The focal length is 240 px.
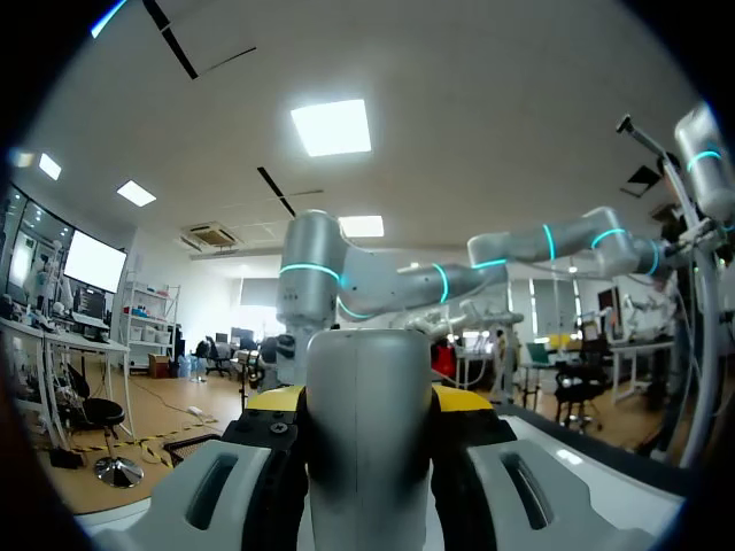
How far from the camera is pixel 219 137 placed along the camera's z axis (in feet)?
5.223

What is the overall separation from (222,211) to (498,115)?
3.477 meters

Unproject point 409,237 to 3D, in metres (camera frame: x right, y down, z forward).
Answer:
(0.574, -0.750, 3.799)

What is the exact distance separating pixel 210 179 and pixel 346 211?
5.908ft

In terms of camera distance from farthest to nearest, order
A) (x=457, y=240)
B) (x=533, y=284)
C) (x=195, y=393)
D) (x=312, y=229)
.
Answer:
(x=533, y=284)
(x=457, y=240)
(x=195, y=393)
(x=312, y=229)

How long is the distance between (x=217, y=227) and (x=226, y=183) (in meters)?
1.333

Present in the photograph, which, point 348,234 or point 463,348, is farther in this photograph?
point 463,348

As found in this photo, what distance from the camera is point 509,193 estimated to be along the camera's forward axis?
2.448 m

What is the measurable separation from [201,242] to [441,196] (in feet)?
13.885

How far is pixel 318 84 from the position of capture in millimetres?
1277

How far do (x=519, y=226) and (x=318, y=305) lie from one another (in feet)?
12.268

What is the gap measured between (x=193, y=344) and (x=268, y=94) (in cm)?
503.7

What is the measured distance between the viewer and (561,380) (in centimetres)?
170.1

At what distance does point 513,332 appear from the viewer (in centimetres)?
192.2

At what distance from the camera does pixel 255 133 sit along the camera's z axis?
5.434 ft

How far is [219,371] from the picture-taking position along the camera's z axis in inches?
170.95

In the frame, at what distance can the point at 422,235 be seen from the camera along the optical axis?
12.308 feet

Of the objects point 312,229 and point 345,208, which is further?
point 345,208

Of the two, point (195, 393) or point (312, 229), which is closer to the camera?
point (312, 229)

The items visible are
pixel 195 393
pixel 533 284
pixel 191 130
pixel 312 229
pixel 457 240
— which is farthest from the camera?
pixel 533 284

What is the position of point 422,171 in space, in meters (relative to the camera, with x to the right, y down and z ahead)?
(0.501, -1.160, 2.282)

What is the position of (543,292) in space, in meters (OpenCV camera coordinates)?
(3.613, 0.171, 4.245)

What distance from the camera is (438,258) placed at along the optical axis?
432.0 centimetres
